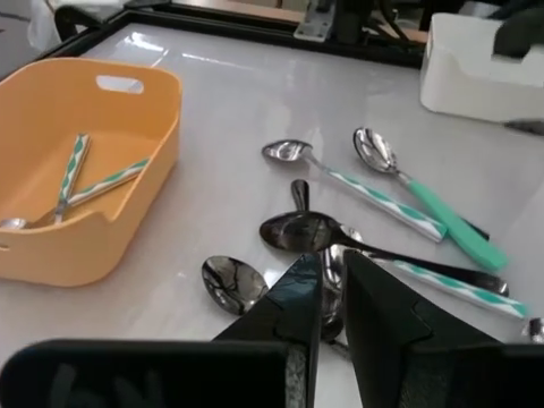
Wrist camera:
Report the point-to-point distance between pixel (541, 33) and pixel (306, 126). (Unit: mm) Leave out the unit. 276
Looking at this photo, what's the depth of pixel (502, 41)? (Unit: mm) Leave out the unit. 201
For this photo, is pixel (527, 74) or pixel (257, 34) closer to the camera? pixel (527, 74)
